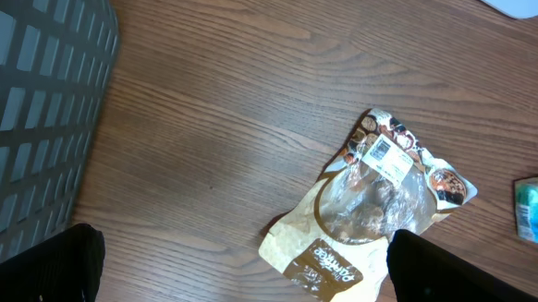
(1) How far must I translate sideways so my jaws align with the dark grid-walled basket located at [33, 33] (meters)?
Solution: 0.126 m to the left
(2) Is the gap between the fingertips and the white label located at [386, 158] smaller than 0.6 m? Write 1 for yes and 0 for no.
Solution: 1
(3) In the left-right direction, how far is the tan snack pouch located at [386, 189] from the fingers (meters)?
Solution: 0.166 m to the right
(4) how far is the dark grid-walled basket located at [33, 33] in front of gripper along the direction its pointing
Use meters.
Solution: approximately 0.118 m
